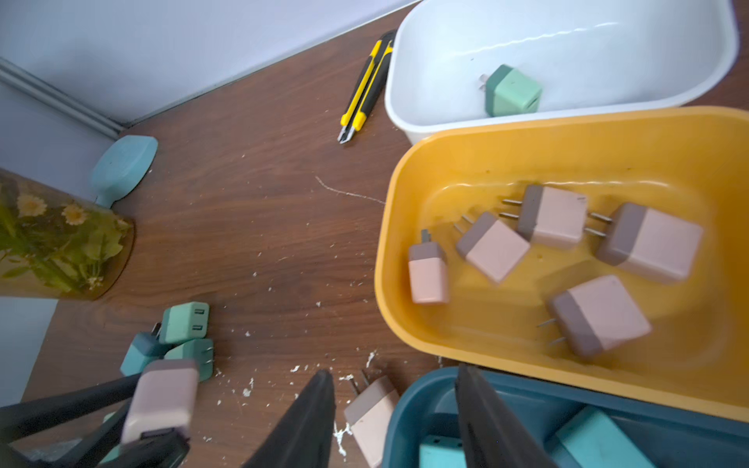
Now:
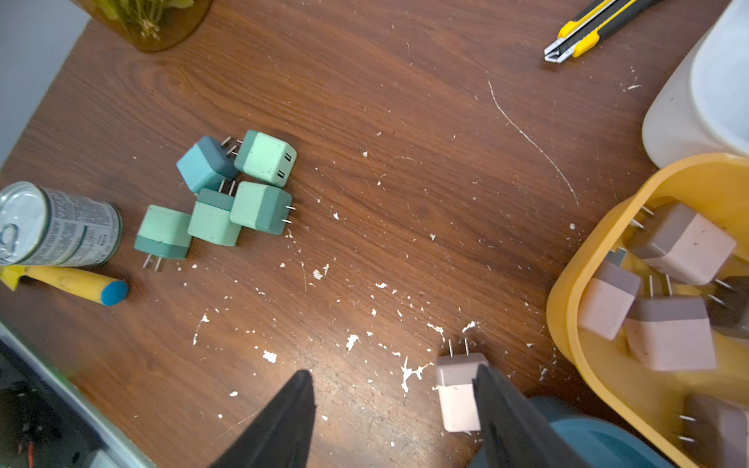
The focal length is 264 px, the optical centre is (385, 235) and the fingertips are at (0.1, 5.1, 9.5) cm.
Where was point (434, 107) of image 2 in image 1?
[288, 213]
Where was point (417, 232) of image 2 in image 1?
[307, 307]
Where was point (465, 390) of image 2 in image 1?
[371, 417]
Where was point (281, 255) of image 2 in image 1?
[216, 394]
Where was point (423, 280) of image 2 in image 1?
[324, 343]
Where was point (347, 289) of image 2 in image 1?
[272, 389]
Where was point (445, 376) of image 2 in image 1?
[351, 415]
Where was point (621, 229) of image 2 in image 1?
[388, 216]
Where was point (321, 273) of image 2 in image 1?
[249, 389]
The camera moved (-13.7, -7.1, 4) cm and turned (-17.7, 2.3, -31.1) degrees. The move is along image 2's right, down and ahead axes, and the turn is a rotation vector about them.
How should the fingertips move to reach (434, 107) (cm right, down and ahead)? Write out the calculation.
In image 1: (288, 213)
Lens distortion: small
Corrected for the turn = (288, 213) rotated by (17.7, -2.3, 31.1) degrees = (317, 71)
Parallax in x = 317 - 434 = -117 px
Pixels from centre = 317 - 385 = -68 px
Depth = (focal length * move right - pixels from centre * move ahead) / parallax = (264 * (-13.7) - (-68) * 4) / (-117) = (-3616.8 - (-272)) / (-117) = -3344.8 / (-117) = 28.6 cm
Right of the camera: about 5.3 cm
Down from the camera: about -13.0 cm
From the fingertips = (right, down, depth) - fingertips = (5.3, -13.0, 28.6) - (0.1, 5.1, 9.5) = (5.2, -18.1, 19.1) cm
Would the fingertips close on that exact spot? no
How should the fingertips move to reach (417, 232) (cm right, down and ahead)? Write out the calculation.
In image 1: (307, 307)
Lens distortion: small
Corrected for the turn = (307, 307) rotated by (17.7, -2.3, 31.1) degrees = (292, 175)
Parallax in x = 292 - 417 = -125 px
Pixels from centre = 292 - 385 = -93 px
Depth = (focal length * move right - pixels from centre * move ahead) / parallax = (264 * (-13.7) - (-93) * 4) / (-125) = (-3616.8 - (-372)) / (-125) = -3244.8 / (-125) = 26.0 cm
Right of the camera = (x - centre x) * depth / focal length = (417 - 385) * 26.0 / 264 = 3.2 cm
Down from the camera = (y - centre y) * depth / focal length = (232 - 235) * 26.0 / 264 = -0.3 cm
From the fingertips = (right, down, depth) - fingertips = (3.2, -0.3, 26.0) - (0.1, 5.1, 9.5) = (3.1, -5.4, 16.5) cm
Would the fingertips close on that exact spot? no
